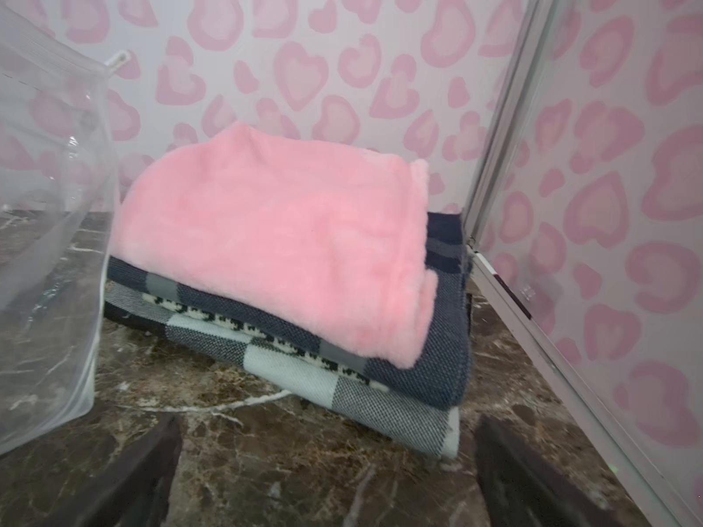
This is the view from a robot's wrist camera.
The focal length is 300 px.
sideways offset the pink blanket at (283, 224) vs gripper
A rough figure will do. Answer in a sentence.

To line the gripper up with the pink blanket, it needs to move 3 cm left.

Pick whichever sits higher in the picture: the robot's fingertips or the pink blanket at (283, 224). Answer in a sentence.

In the picture, the pink blanket at (283, 224) appears higher than the robot's fingertips.

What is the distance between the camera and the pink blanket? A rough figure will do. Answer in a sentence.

Measured from the camera, the pink blanket is 18 cm away.

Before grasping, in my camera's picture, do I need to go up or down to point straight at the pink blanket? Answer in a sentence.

As shown by the wrist cam, the gripper reaches the pink blanket in aim by moving up.

